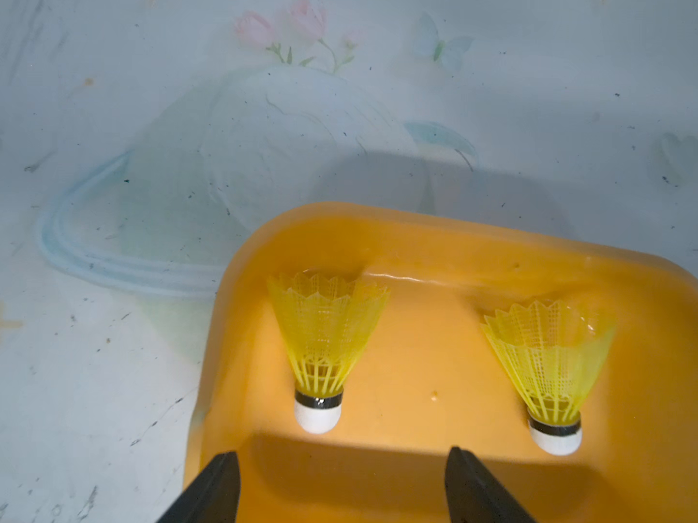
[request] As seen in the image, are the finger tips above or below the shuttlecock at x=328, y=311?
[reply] below
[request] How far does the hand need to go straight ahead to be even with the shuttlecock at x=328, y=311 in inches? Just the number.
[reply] 2.8
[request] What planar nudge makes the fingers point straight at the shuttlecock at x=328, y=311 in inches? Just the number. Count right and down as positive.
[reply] (-0.3, 0.0)
